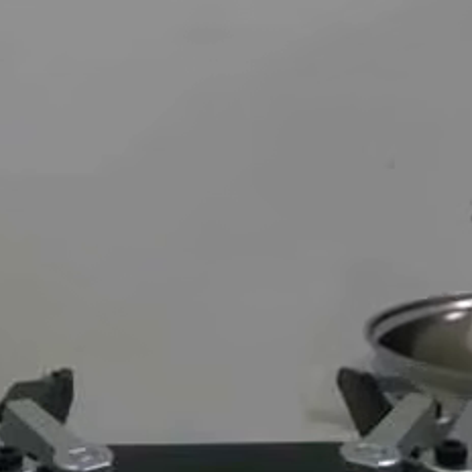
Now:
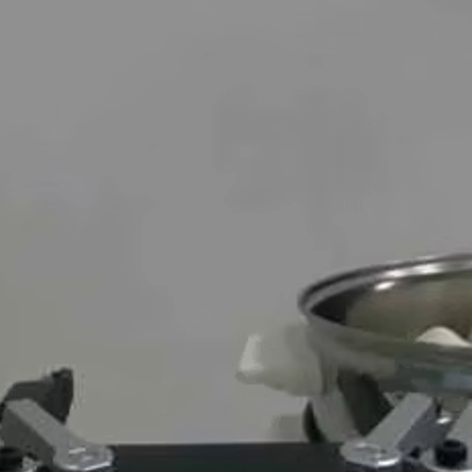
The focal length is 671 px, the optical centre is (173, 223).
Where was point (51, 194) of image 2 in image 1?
[95, 217]
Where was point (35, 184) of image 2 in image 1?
[79, 207]
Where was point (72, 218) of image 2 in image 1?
[115, 242]
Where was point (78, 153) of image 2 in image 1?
[122, 177]
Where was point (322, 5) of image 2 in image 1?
[371, 31]
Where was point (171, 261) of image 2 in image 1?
[215, 287]
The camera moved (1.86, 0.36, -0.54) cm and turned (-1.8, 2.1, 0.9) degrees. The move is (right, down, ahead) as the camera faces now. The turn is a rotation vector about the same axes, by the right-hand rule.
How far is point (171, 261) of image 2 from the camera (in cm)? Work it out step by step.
In image 1: (215, 287)
Lens distortion: small
Without the rotation = (215, 287) rotated by (1.8, -2.1, -0.9) degrees = (191, 265)
Shift in x = 191 - 171 = 20 px
Pixels from centre = 191 - 173 = 18 px
Depth = (focal length * move right - pixels from centre * move ahead) / shift = (671 * 1.86 - 18 * (-0.54)) / 20 = (1248.06 - (-9.72)) / 20 = 1257.78 / 20 = 62.9 cm
